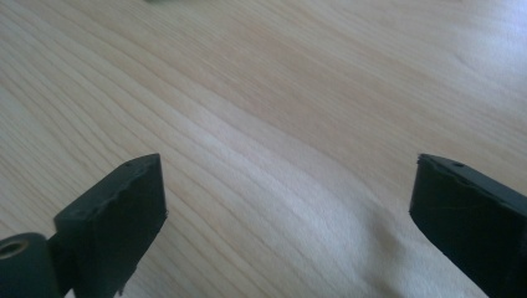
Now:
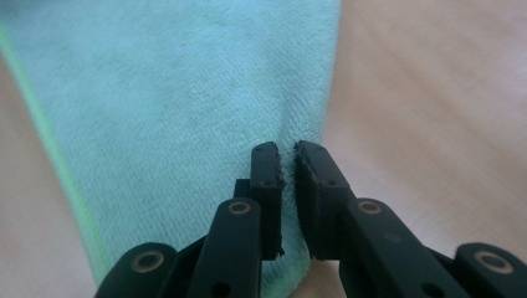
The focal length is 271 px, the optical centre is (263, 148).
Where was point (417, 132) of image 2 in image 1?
[313, 47]
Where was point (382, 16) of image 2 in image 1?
out of view
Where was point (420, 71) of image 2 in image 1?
[313, 12]
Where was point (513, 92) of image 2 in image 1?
[375, 15]
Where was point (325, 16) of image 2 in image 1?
out of view
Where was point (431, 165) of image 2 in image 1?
[324, 64]
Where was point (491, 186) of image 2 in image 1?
[365, 70]
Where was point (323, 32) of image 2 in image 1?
out of view
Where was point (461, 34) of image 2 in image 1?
out of view
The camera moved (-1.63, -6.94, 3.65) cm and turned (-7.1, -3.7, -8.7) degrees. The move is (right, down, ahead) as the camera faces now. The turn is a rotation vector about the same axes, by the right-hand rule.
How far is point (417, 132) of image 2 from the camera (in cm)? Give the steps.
In image 1: (313, 47)
Lens distortion: small
Without the rotation = (313, 47) rotated by (7.1, 3.7, 8.7) degrees = (353, 16)
Parallax in y = 16 - 132 = -116 px
Pixels from centre = 16 - 148 = -132 px
Depth = (focal length * move down - pixels from centre * move ahead) / parallax = (271 * (-6.94) - (-132) * 3.65) / (-116) = (-1880.74 - (-481.8)) / (-116) = -1398.94 / (-116) = 12.1 cm
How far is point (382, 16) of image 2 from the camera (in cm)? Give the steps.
In image 1: out of view, so can't triangulate
Depth: about 14.5 cm
